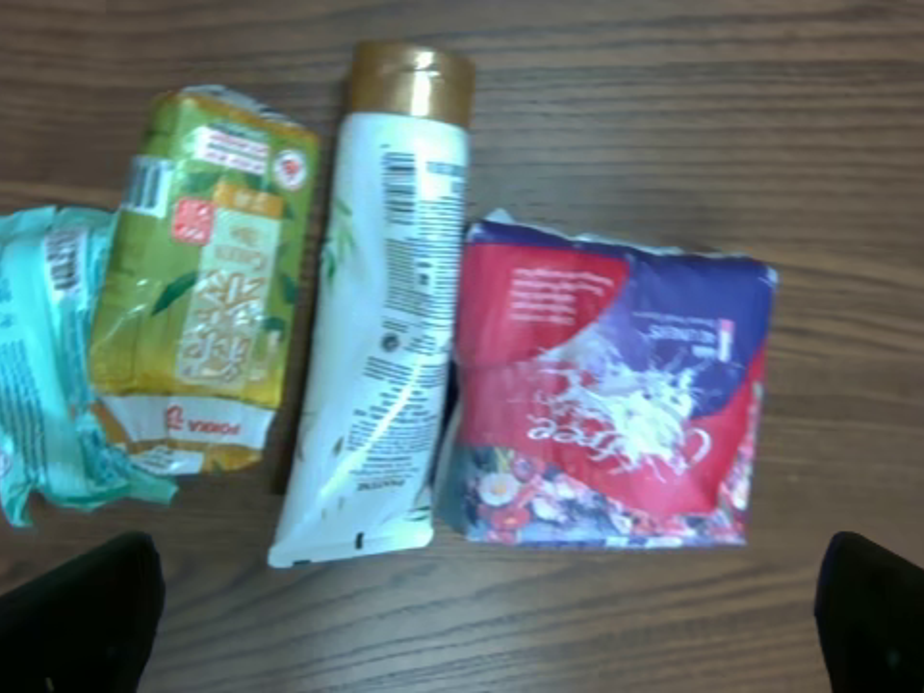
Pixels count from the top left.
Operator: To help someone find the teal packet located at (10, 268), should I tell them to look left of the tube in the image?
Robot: yes
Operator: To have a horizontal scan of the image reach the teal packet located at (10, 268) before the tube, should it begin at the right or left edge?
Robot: left
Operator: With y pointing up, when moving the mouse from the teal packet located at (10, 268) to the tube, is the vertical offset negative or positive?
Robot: negative
